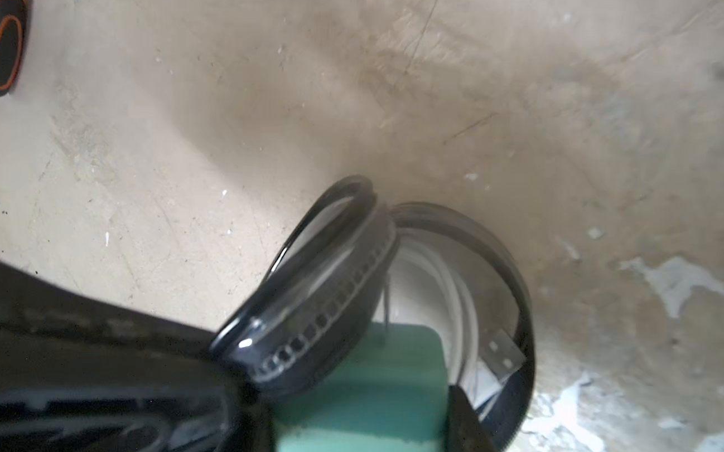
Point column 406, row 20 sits 6.3 in from the camera.
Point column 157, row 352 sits 2.8 in from the camera.
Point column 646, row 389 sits 5.2 in from the camera.
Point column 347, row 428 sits 3.3 in from the camera.
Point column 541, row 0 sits 5.6 in from the camera.
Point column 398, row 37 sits 6.4 in from the camera.
